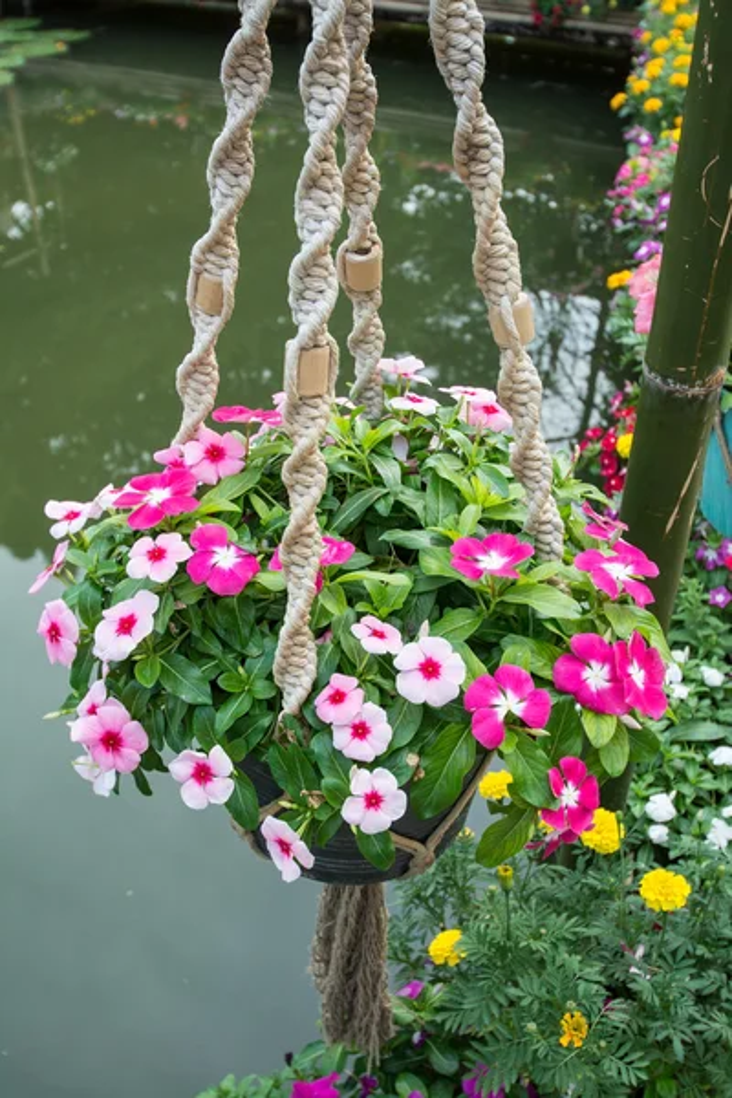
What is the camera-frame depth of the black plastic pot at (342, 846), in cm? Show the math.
Opposite edges: (241, 764), (488, 762)
Real size across the line of sight ≈ 21.3 cm
Size in pixels = sqrt((488 - 241)^2 + (764 - 762)^2) = 247 px
Focal length ≈ 990 px
Distance = focal length * real size / size in pixels = 990 * 21.3 / 247 = 85.4 cm
